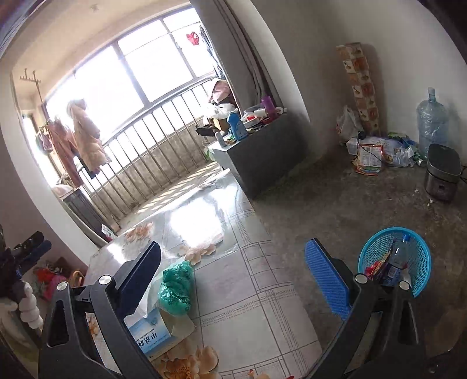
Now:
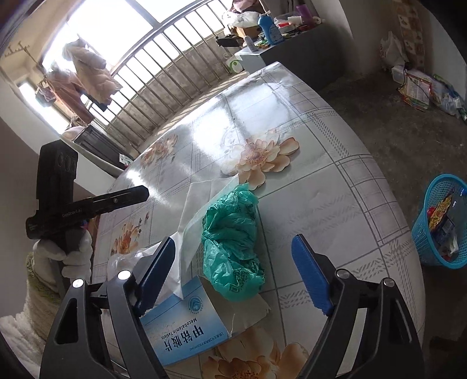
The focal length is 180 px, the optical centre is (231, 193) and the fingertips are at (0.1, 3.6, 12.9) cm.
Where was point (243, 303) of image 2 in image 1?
[178, 319]
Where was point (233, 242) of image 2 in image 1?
[175, 288]
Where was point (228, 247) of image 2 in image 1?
[172, 289]
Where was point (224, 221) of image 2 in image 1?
[171, 277]
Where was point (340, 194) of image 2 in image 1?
[239, 266]
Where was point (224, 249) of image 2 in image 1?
[169, 289]
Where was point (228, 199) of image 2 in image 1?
[174, 267]
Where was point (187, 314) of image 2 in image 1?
[149, 325]
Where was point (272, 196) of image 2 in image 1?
[203, 268]
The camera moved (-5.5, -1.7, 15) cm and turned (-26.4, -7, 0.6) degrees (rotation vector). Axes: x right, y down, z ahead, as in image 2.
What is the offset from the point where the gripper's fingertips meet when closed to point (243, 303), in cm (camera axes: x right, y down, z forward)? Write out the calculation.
In image 1: (178, 319)
Lens distortion: too large to triangulate
Depth ~ 13.5 cm
Right of the camera ~ 1.1 cm
Down from the camera ~ 9.6 cm
From the fingertips = (right, down, depth) - fingertips = (1.1, 9.6, 13.5) - (0.1, 3.6, 12.9) = (1.0, 6.0, 0.6) cm
Between the fingers? no
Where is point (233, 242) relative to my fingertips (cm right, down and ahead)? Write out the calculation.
In image 1: (175, 288)
Lens distortion: too large to triangulate
Depth ~ 14.1 cm
Right of the camera ~ 0.2 cm
Down from the camera ~ 4.0 cm
From the fingertips = (right, down, depth) - fingertips = (0.2, 4.0, 14.1) - (0.1, 3.6, 12.9) = (0.1, 0.4, 1.2) cm
Between the fingers? maybe
